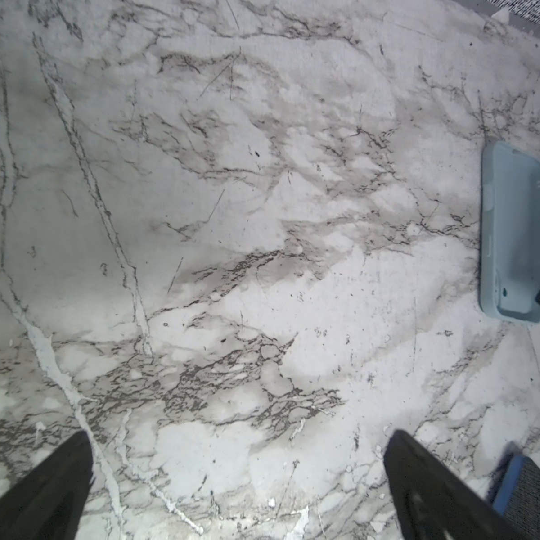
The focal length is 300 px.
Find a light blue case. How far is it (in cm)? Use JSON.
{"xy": [514, 220], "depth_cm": 28.4}
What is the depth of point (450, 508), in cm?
6.7
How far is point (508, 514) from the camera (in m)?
0.24
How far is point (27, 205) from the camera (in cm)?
15.4
